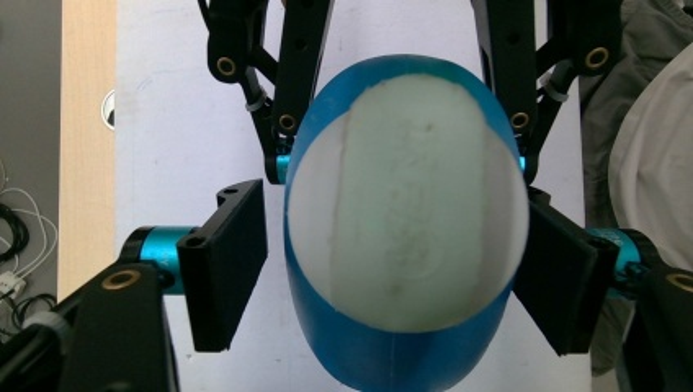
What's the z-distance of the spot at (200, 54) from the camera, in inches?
Looks like 15.6 in.

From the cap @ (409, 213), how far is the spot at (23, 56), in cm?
About 157.9 cm, straight-line.

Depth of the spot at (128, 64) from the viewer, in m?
That's 0.406 m.

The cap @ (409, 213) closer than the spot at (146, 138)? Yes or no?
yes

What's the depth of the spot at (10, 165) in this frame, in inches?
Somewhere near 44.8 in.

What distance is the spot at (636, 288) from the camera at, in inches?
I'd estimate 2.7 in.

